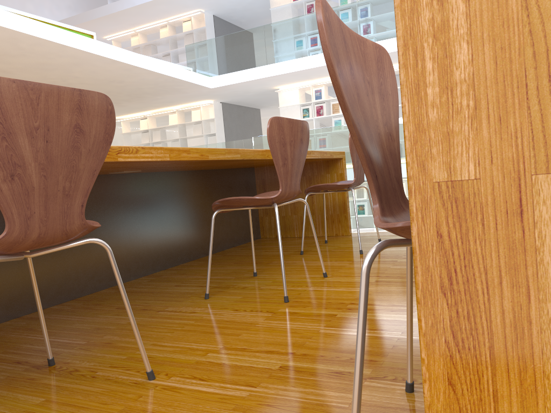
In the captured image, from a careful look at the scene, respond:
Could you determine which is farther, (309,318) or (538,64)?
(309,318)

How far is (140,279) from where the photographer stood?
8.13 feet

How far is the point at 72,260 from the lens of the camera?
2162 mm

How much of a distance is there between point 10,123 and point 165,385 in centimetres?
67

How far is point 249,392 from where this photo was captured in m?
1.05

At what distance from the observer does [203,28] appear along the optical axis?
10822 mm

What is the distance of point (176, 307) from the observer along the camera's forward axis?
1.84 metres

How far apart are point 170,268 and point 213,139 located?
28.1 ft

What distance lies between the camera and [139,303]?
6.48 ft

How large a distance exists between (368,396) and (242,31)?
900 centimetres

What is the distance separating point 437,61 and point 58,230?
930 mm

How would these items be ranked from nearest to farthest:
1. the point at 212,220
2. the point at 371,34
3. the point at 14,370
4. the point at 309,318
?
the point at 14,370 → the point at 309,318 → the point at 212,220 → the point at 371,34

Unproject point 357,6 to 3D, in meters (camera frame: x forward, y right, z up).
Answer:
(8.12, 1.39, 3.41)

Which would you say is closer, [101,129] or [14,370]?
[101,129]

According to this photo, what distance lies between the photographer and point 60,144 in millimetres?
975

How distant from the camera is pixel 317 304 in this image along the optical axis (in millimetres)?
1702

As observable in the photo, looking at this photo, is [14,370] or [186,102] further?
[186,102]

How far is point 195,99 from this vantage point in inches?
413

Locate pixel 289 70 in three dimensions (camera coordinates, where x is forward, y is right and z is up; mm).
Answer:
(8658, 259, 2475)

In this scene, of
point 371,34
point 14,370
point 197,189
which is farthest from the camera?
point 371,34

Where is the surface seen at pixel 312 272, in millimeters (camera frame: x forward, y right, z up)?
(2257, 174, -314)

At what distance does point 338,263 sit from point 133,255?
107 centimetres

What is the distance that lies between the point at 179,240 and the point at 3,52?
577cm
